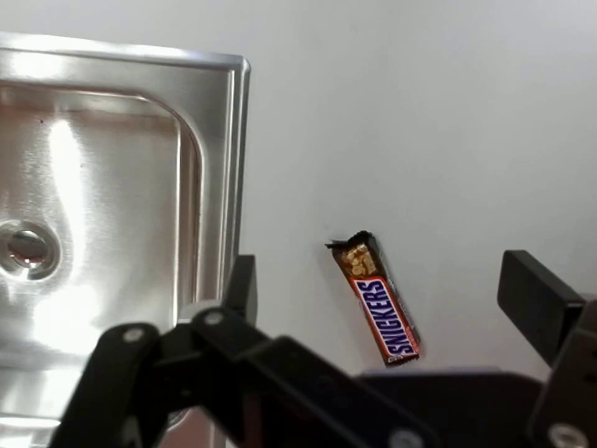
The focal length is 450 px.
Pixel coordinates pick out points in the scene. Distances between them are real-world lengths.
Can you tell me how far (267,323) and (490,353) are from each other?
19.0cm

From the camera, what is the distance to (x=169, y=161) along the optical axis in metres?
0.385

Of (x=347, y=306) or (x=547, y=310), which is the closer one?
(x=547, y=310)

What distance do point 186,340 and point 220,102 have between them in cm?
24.2

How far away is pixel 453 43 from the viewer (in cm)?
31.3

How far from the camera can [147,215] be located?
0.408 metres

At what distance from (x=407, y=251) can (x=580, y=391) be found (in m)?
0.284

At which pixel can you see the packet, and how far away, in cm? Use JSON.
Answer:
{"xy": [379, 298], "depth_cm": 34.8}

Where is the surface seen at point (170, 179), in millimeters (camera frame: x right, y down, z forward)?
(-110, -38, 388)

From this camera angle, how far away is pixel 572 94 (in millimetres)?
322

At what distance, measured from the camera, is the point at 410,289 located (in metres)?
0.371

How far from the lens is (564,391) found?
79 millimetres

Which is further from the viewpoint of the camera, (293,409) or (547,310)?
(547,310)

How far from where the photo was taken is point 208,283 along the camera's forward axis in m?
0.366

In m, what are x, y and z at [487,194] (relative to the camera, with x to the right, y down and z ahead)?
(0.142, -0.022, 0.345)

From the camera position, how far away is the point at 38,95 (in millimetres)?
398

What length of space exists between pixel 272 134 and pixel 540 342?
23.9 cm

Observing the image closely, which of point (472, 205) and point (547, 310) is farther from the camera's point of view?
point (472, 205)

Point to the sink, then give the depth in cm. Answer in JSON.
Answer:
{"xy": [217, 187], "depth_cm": 34.3}
